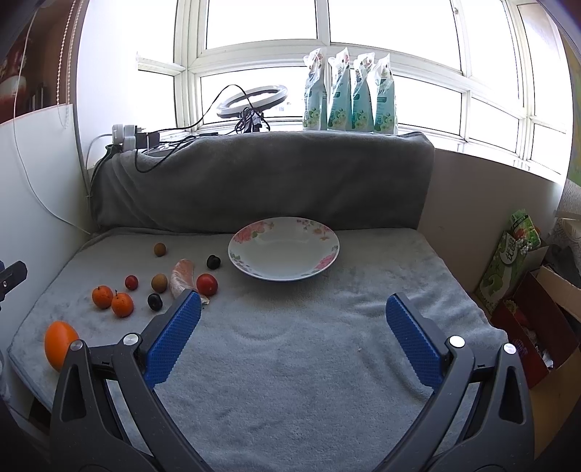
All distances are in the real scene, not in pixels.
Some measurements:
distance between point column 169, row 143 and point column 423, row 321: 0.585 metres
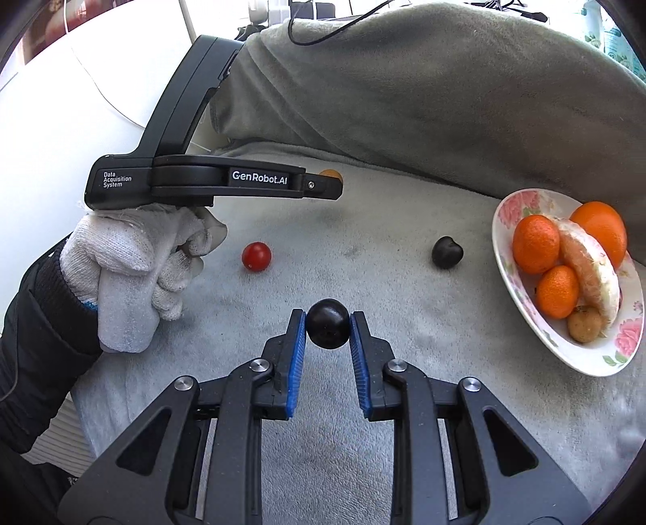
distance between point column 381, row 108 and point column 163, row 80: 0.369 metres
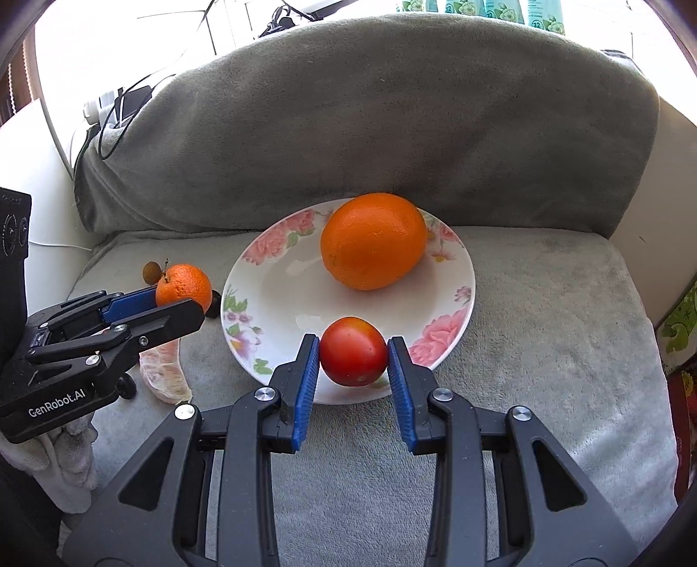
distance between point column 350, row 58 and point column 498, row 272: 0.198 metres
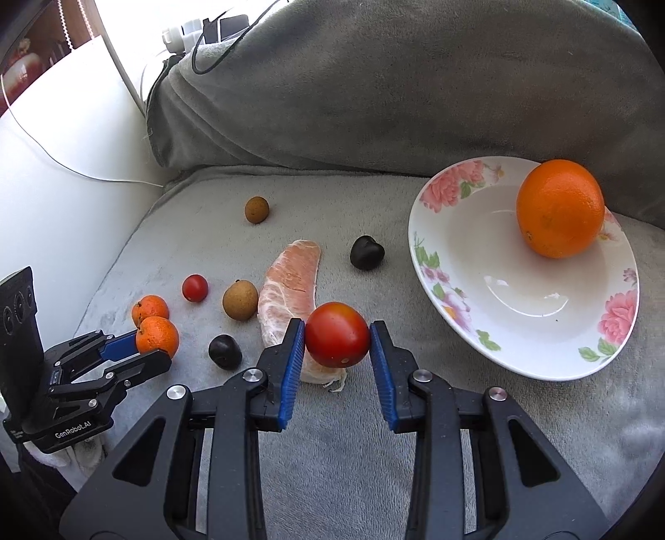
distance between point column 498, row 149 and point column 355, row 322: 0.192 metres
